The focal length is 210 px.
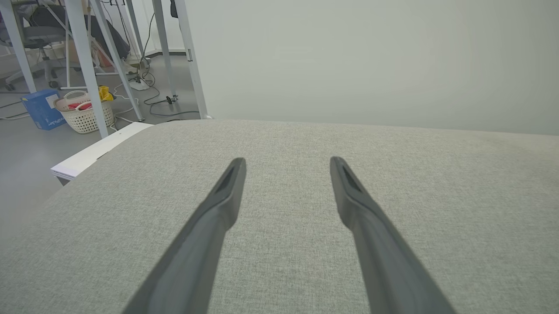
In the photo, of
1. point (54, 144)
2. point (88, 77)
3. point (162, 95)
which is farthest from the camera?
point (162, 95)

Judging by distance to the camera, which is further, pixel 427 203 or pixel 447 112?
pixel 447 112

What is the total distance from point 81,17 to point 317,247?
3.584ft

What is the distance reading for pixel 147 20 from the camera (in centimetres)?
239.0

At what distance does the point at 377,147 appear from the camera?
33.9 cm

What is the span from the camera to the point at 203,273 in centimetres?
6.0

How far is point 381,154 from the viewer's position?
32.0 centimetres

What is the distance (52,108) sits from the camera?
115.8 centimetres

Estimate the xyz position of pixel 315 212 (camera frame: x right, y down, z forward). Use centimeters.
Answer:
(3.9, 6.8, 23.1)

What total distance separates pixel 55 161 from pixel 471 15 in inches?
62.84

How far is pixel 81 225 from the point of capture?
0.749 feet

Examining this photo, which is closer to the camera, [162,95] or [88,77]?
[88,77]

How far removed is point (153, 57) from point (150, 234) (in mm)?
3136

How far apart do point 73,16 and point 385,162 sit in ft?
3.61

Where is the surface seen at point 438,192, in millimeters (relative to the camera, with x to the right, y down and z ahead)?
(191, 51, 252)

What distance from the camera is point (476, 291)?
6.49 inches

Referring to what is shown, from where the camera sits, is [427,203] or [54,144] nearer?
[427,203]

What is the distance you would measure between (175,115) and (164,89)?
0.60 metres

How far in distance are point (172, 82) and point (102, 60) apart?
1.22 metres

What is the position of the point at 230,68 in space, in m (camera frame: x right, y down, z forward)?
(-0.143, -0.240, 0.622)

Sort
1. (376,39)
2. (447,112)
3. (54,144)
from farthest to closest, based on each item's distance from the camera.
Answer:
(54,144), (447,112), (376,39)

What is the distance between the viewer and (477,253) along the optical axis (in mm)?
190

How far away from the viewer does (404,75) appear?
55.4 centimetres
